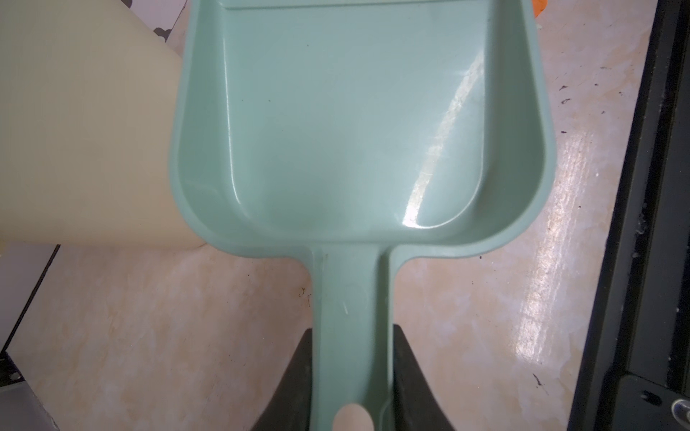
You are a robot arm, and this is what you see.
Input: Which one is more distant from the lens: the spot at pixel <543, 197> or the dustpan near <355, 130>?
Output: The dustpan near <355, 130>.
Input: Which of these is closer to the viewer: the spot at pixel <100, 254> or the spot at pixel <445, 342>?
Output: The spot at pixel <445, 342>.
Input: I'd like to know which is nearer the camera: the spot at pixel <456, 178> or the spot at pixel <538, 371>.
Output: The spot at pixel <456, 178>.
